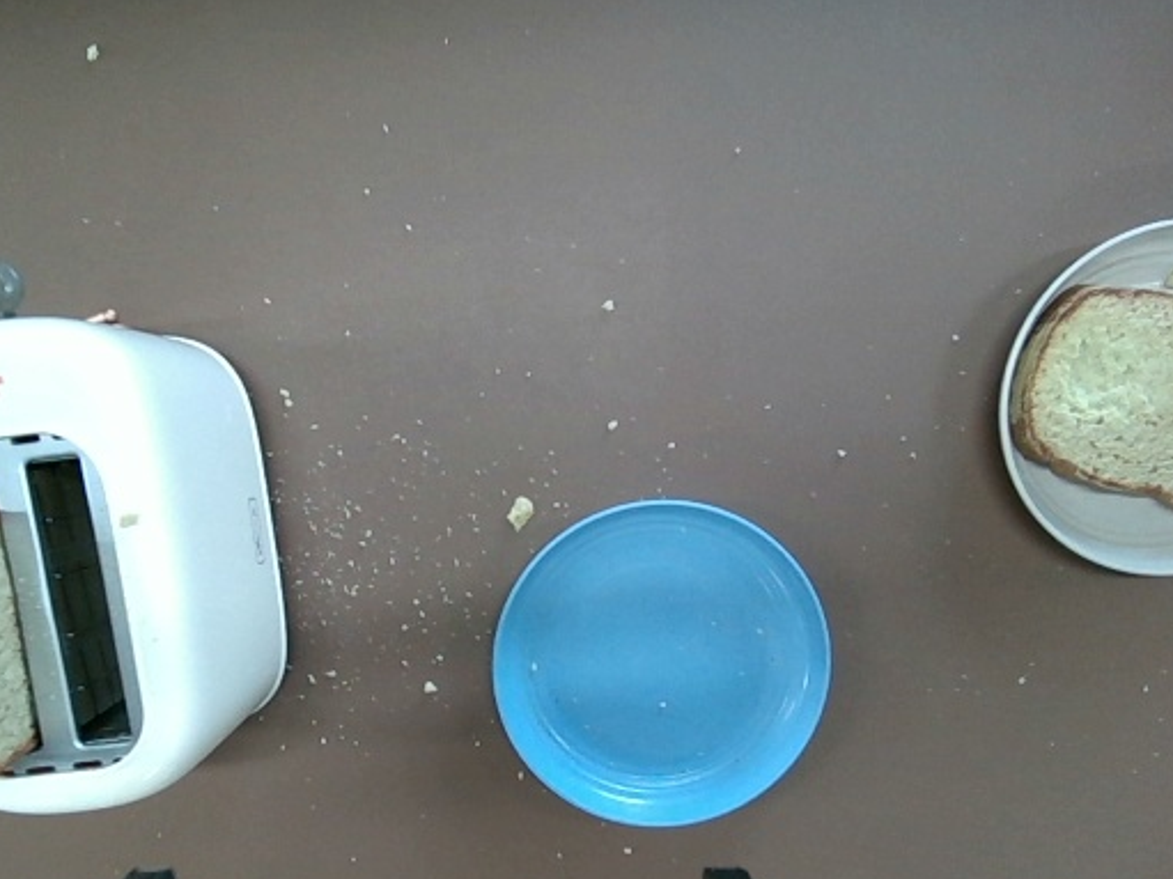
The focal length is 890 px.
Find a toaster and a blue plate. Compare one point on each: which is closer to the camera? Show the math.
Toaster: at (111, 448), depth ≈ 37.7 cm
Blue plate: at (662, 657), depth ≈ 54.3 cm
Depths: 37.7 < 54.3
Closer: toaster
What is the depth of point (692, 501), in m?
0.535
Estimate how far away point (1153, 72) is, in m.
0.495
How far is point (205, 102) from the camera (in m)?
0.510
